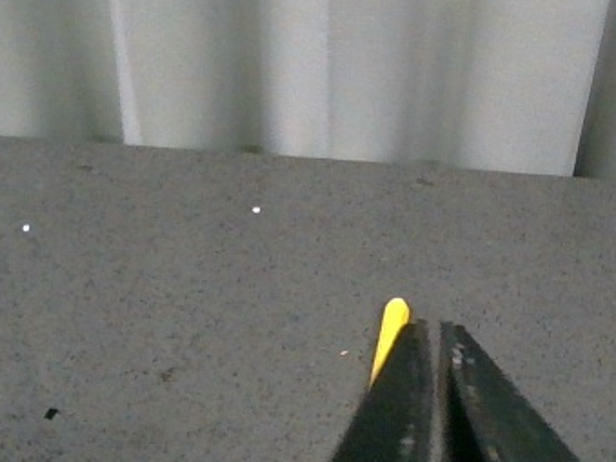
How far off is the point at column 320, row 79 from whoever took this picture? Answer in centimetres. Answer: 57.1 cm
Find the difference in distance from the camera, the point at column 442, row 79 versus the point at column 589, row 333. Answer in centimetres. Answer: 13.7 cm
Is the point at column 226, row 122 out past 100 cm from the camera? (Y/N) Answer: N
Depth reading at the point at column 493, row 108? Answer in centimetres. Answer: 57.9 cm
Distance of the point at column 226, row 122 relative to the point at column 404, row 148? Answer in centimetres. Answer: 15.6 cm
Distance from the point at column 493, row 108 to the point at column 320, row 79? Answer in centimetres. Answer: 14.2 cm
